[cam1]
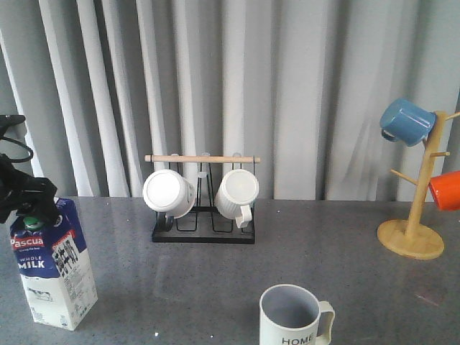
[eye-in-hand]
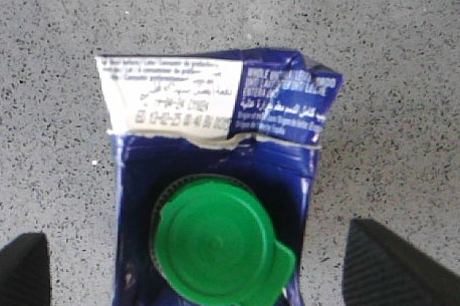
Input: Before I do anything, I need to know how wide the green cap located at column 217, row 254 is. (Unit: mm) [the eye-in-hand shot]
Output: The real width of the green cap located at column 217, row 254 is roughly 38 millimeters.
